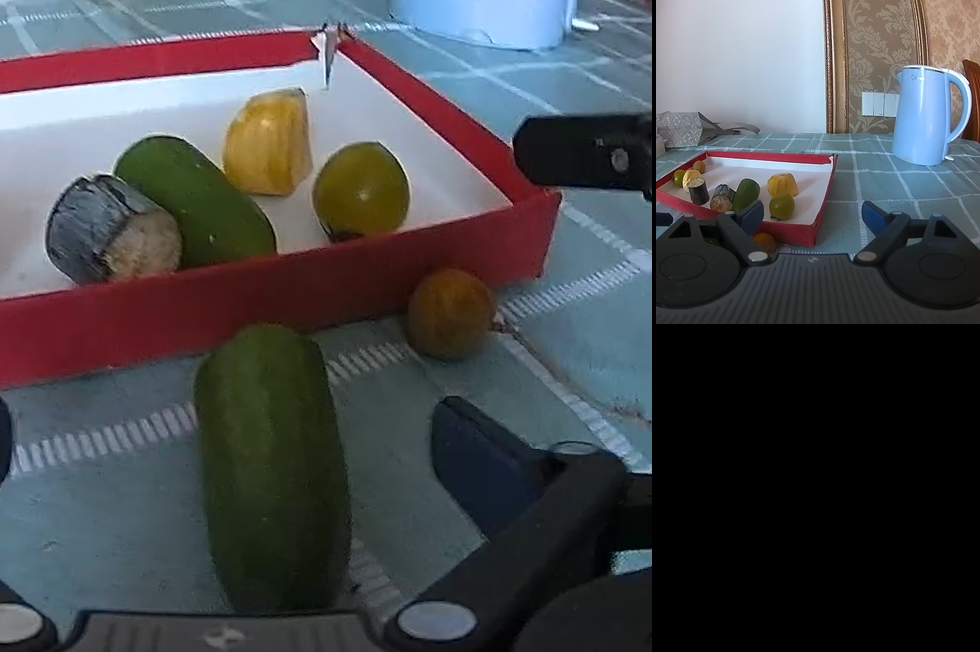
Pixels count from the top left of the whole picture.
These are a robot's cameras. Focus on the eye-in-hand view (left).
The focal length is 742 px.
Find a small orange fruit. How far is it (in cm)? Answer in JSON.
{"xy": [450, 314], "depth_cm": 20.5}
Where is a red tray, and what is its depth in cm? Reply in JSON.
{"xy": [73, 353], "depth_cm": 19.6}
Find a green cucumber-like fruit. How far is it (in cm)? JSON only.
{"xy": [196, 200], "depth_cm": 23.8}
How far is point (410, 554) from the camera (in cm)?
15.7
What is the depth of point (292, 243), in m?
0.263
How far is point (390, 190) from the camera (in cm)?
25.5
